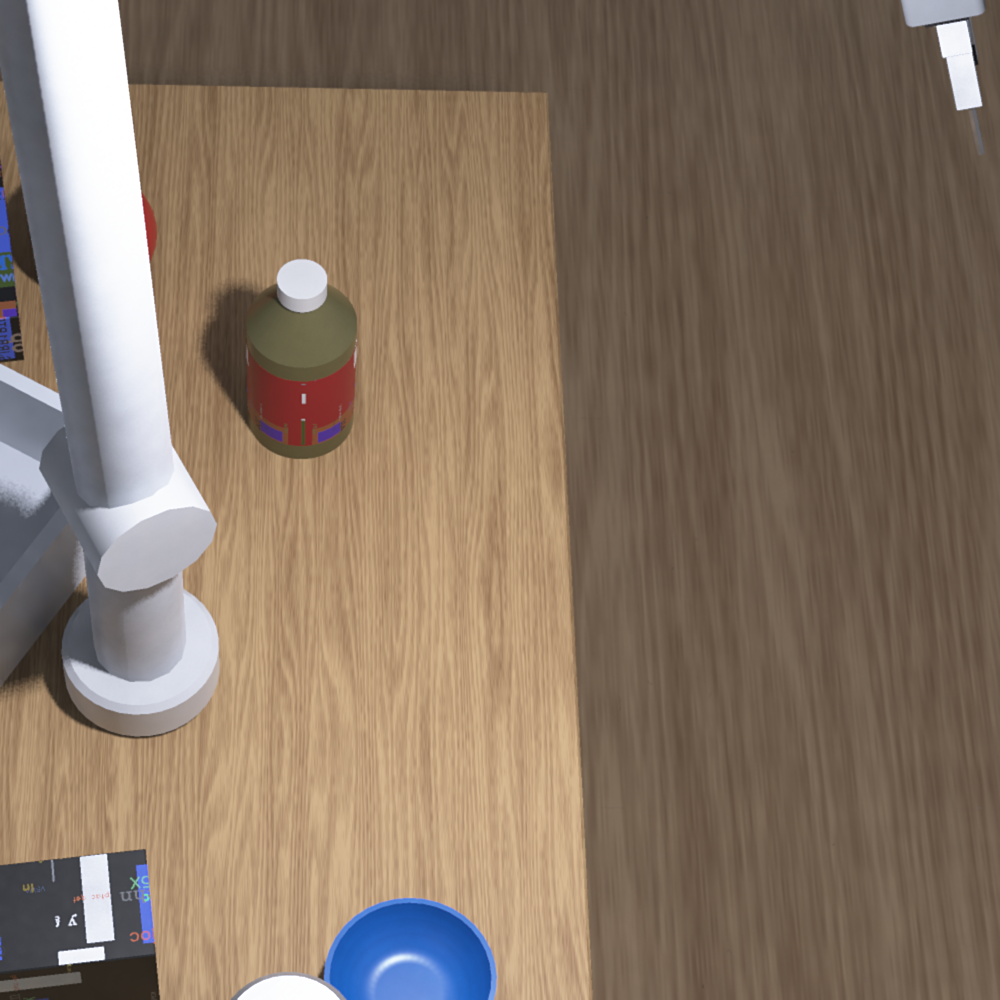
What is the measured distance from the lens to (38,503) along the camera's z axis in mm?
1760

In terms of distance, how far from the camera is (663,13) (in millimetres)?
2832

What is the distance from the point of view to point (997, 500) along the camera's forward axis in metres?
2.54

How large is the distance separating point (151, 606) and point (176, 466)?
104 mm

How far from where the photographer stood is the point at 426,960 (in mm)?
1609

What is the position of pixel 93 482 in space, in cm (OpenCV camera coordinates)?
(-21.3, -0.9, 148.6)

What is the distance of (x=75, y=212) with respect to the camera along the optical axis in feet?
4.22

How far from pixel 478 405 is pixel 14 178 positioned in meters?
0.36

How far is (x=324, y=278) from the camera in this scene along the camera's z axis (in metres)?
1.69

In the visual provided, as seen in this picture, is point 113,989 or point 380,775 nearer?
point 113,989

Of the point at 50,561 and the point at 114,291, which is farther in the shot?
the point at 50,561

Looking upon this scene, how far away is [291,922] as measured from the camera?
1.62 meters

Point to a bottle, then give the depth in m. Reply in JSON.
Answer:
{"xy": [301, 363], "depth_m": 1.710}

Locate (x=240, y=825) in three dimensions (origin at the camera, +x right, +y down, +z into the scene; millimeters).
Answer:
(-151, 190, 1652)

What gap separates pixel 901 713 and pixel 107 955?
3.500 ft

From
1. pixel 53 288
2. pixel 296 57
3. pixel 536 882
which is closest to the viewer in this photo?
pixel 53 288

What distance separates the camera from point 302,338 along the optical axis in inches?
67.11

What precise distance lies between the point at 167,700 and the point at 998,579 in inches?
41.32
